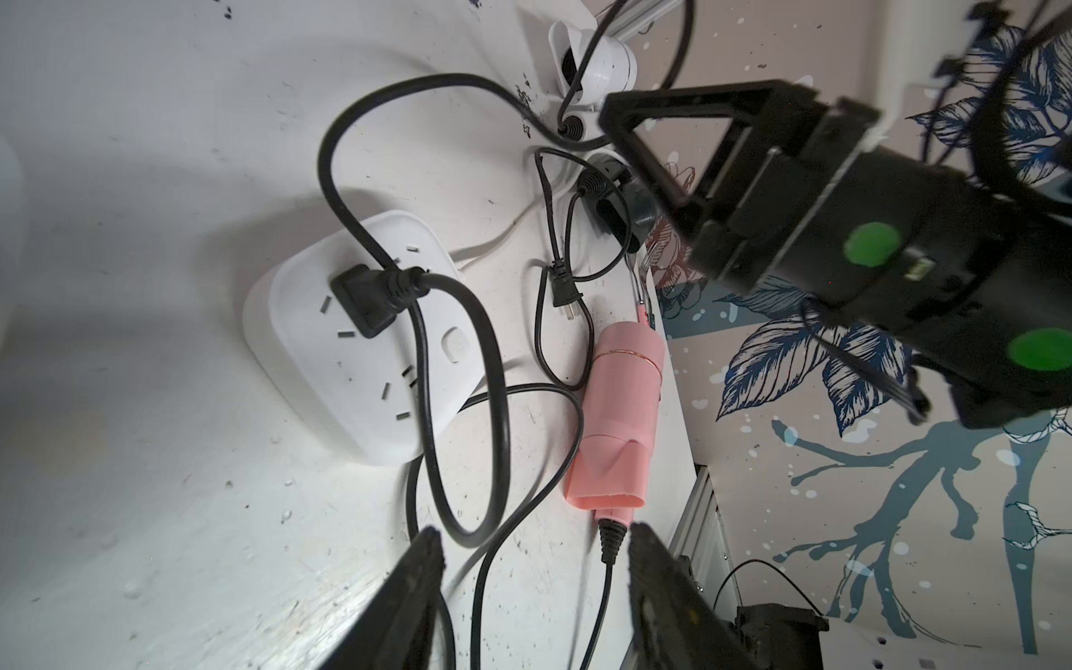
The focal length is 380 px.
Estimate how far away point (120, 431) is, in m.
0.12
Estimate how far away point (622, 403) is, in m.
0.31
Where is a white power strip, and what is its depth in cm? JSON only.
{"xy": [344, 378], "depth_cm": 15.2}
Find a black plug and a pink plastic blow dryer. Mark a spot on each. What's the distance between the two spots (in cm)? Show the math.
Black plug: pixel (377, 294), depth ≈ 15.6 cm
Pink plastic blow dryer: pixel (608, 473), depth ≈ 28.6 cm
Gap across the image ≈ 16.9 cm
Depth gap = 28.6 - 15.6 = 13.0 cm
Straight-line distance = √(gap across the image² + depth gap²) = √(16.9² + 13.0²) = 21.3 cm
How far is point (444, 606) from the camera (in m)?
0.20
